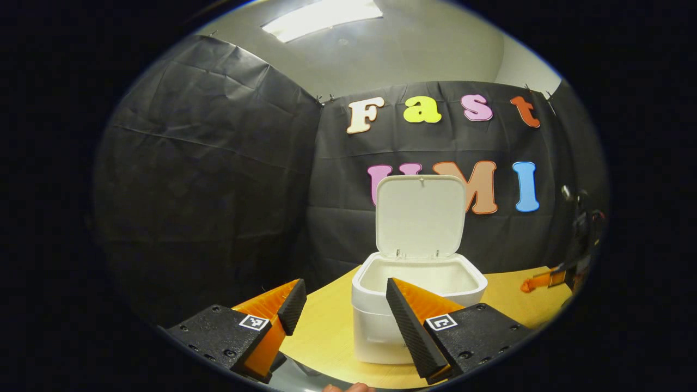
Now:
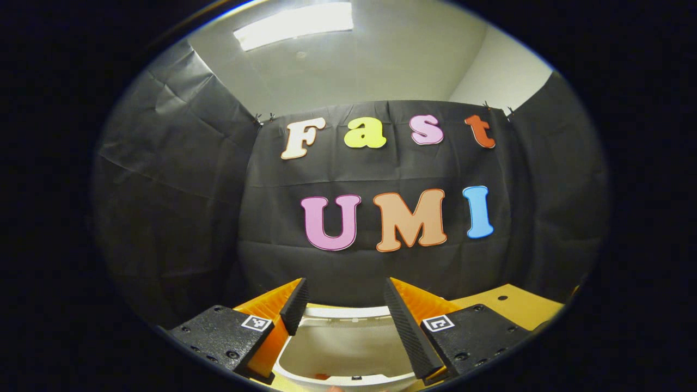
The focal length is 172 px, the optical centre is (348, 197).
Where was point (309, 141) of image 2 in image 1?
[371, 118]
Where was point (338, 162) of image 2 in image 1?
[399, 135]
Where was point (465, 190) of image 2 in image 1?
[514, 165]
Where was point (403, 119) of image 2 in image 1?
[455, 98]
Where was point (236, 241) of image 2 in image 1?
[306, 207]
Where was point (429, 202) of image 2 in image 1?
[483, 172]
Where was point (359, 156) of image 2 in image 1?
[418, 130]
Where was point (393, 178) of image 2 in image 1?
[450, 149]
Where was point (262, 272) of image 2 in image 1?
[328, 235]
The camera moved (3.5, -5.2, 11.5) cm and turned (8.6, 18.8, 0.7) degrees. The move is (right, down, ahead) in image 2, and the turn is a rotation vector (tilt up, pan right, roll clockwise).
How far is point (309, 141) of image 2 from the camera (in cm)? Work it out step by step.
Same point in image 1: (371, 118)
Lens distortion: too large to triangulate
Depth ~ 93.2 cm
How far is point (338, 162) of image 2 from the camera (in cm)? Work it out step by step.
Same point in image 1: (399, 135)
Lens distortion: too large to triangulate
Depth ~ 86.6 cm
